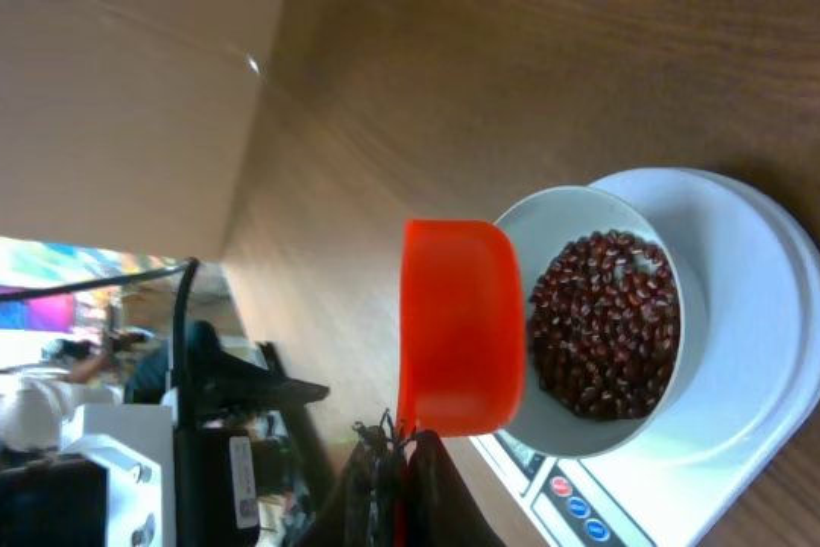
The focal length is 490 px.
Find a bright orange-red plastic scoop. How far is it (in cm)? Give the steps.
Location: (462, 313)
Edge pixels: (460, 435), (465, 221)
Size in pixels = √((465 - 460)² + (435 - 221)²) = 214 px
Physical size ≈ 5.3 cm
Distance = focal length · physical size / size in pixels = 490 · 5.3 / 214 = 12.1 cm
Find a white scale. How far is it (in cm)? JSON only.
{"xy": [647, 494], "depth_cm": 24.1}
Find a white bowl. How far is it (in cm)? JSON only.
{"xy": [570, 211], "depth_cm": 24.3}
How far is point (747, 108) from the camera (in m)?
0.241
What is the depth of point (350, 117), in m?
0.592
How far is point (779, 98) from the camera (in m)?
0.231
